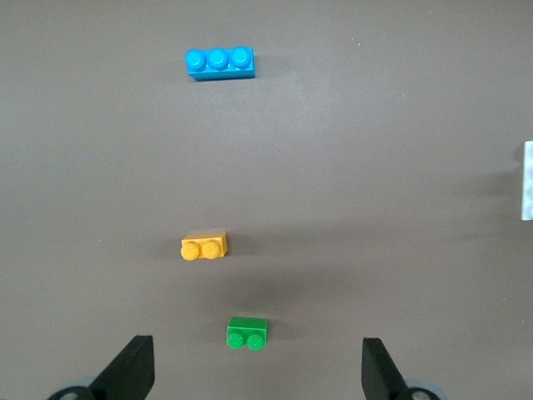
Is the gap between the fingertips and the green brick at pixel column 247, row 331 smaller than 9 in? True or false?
false
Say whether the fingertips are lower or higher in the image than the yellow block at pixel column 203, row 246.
lower
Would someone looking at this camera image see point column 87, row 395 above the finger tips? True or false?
false
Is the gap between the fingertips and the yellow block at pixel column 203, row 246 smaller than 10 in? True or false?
false
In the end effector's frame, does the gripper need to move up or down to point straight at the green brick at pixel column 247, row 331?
down
